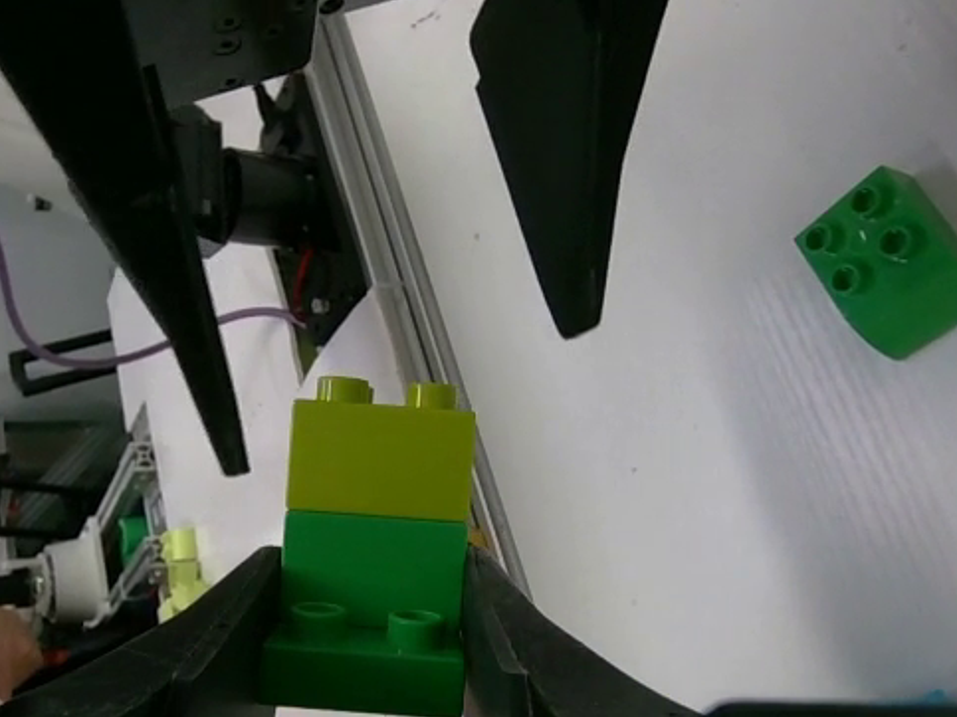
Suppose the camera were aimed squarely at the lime lego near column 381, row 454. Which way, left or right, should it pan to center the loose green lego near column 900, row 260? Format: JSON
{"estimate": "right"}

Counting the lime lego near column 381, row 454 and the loose green lego near column 900, row 260, how many lie further right in the image than the loose green lego near column 900, row 260: none or one? Format: JSON
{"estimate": "none"}

If objects were handed over in order from the top of the image to the bottom, which of the lime lego near column 381, row 454 or the loose green lego near column 900, row 260 would be handed over first? Format: JSON
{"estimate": "the loose green lego"}

Moving at the same steady speed straight from the camera, which could the gripper reach first, the loose green lego near column 900, row 260 or the lime lego near column 381, row 454? Format: JSON
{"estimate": "the lime lego"}

A graduated filter darkens the photo progressively toward its bottom edge. Which of the lime lego near column 381, row 454 or the dark green lego near column 365, row 616 gets darkened more? Format: JSON
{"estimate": "the dark green lego"}

